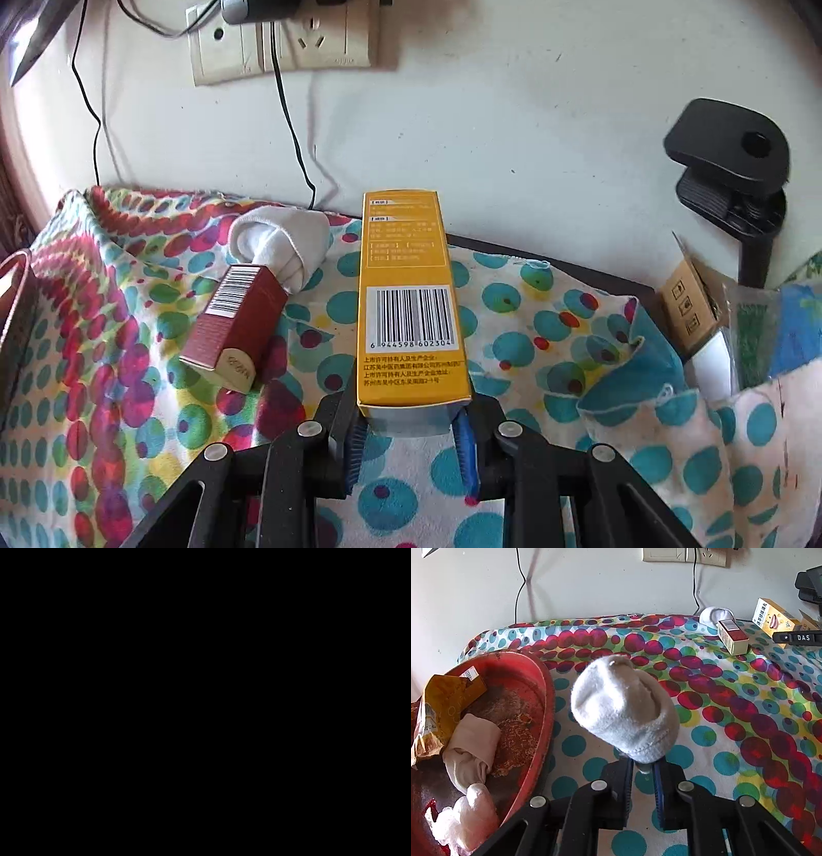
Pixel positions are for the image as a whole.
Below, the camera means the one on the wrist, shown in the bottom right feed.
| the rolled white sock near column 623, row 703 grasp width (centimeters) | 3.8 |
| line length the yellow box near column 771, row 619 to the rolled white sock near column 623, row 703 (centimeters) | 31.8 |
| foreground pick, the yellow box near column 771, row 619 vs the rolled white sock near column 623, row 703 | rolled white sock |
